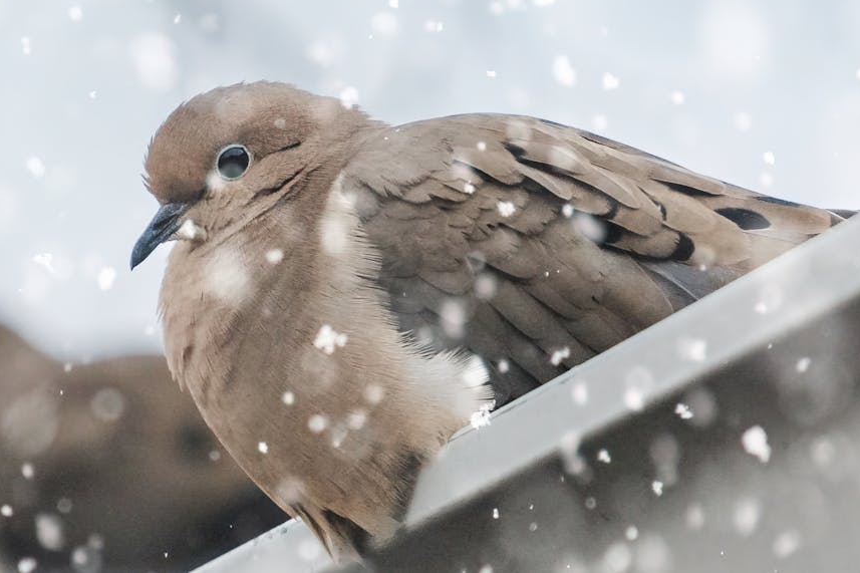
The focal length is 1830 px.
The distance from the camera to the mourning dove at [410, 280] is 48.7 cm.
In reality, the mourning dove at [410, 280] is 10.7 cm wide.
